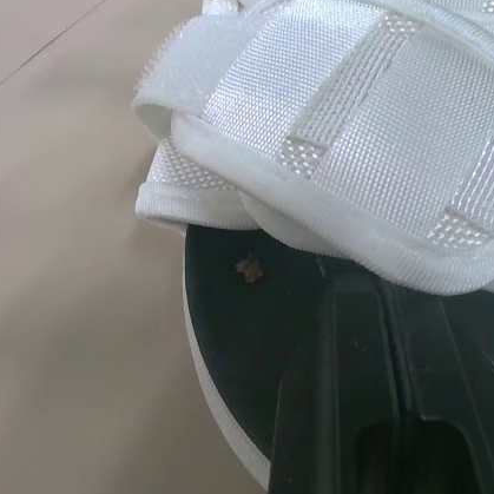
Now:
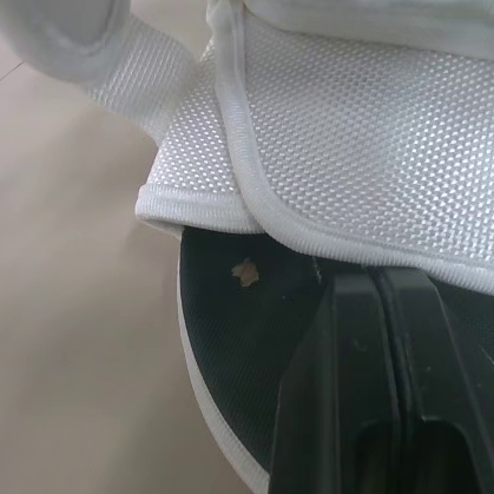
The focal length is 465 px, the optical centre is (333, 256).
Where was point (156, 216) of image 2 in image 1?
[155, 214]
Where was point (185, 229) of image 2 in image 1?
[188, 226]
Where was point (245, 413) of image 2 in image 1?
[247, 407]
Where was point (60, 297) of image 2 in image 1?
[65, 297]
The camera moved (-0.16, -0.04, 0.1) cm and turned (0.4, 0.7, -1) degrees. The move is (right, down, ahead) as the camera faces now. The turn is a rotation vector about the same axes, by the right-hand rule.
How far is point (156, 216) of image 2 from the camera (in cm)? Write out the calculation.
Same point in image 1: (155, 214)
Lens distortion: small
Without the rotation = (155, 214) rotated by (-0.4, -0.7, 1) degrees = (149, 214)
Shift in x = 149 - 156 = -7 px, too small to triangulate
Depth by eye ≈ 10.0 cm
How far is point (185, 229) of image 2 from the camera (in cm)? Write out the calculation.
Same point in image 1: (188, 226)
Lens distortion: small
Without the rotation = (188, 226) rotated by (-0.4, -0.7, 1) degrees = (182, 227)
Shift in x = 182 - 185 = -3 px, too small to triangulate
Depth by eye ≈ 10.6 cm
